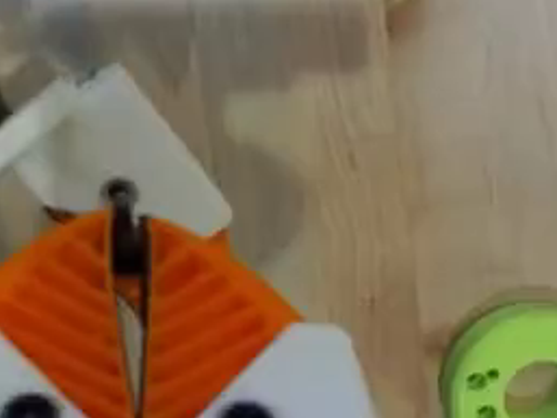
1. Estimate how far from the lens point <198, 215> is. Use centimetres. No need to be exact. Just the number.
22
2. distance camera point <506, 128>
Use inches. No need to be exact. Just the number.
16
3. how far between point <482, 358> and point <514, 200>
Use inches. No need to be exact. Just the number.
3
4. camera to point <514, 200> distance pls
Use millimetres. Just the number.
426
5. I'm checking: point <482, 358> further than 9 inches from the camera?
yes
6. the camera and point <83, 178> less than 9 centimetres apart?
no
